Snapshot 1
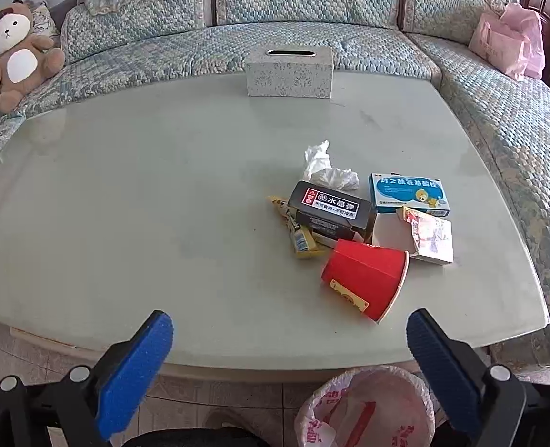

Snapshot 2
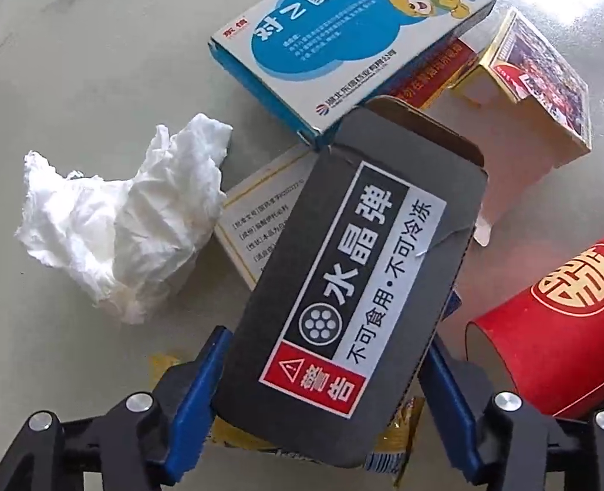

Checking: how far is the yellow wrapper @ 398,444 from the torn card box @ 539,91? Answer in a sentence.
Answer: It comes to 137 millimetres.
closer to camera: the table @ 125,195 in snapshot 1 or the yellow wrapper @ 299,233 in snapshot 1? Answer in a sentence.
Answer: The yellow wrapper is nearer the lens.
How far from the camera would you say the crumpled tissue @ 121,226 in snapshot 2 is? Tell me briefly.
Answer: Looks like 107 millimetres.
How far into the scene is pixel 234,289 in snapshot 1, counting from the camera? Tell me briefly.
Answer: Looks like 346 millimetres.
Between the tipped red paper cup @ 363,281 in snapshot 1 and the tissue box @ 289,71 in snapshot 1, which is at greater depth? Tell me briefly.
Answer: Looks like the tissue box.
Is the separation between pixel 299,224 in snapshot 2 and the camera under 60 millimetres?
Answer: nope
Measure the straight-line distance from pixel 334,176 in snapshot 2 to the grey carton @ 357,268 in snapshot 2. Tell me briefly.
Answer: Close to 25 millimetres.
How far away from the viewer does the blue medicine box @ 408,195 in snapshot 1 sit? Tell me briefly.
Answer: Depth: 362 millimetres.
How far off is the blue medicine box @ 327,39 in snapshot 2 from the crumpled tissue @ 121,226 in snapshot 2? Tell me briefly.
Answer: Estimated: 94 millimetres.
